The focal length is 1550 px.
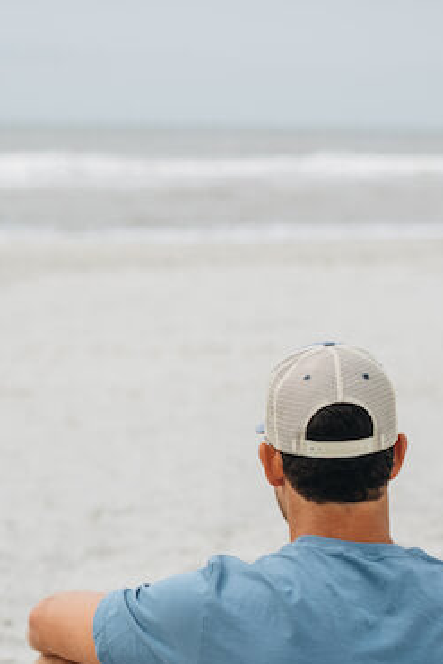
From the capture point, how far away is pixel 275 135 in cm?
7607

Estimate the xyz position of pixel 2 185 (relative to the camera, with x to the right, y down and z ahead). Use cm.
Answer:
(-439, -293, 3127)

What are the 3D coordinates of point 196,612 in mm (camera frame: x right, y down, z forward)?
(-34, 383, 2103)

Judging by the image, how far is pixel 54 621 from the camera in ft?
8.15

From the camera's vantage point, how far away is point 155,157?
155 ft

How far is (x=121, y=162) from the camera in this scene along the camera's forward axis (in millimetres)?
43217

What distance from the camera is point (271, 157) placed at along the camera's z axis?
50496 millimetres

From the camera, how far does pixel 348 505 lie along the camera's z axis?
7.15 feet

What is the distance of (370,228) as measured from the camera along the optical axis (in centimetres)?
2283

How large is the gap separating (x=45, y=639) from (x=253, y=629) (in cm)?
56

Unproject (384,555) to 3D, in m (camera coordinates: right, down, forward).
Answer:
(0.23, 0.31, 2.16)

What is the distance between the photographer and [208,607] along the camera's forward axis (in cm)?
210

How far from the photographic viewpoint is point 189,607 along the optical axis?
2.11 meters
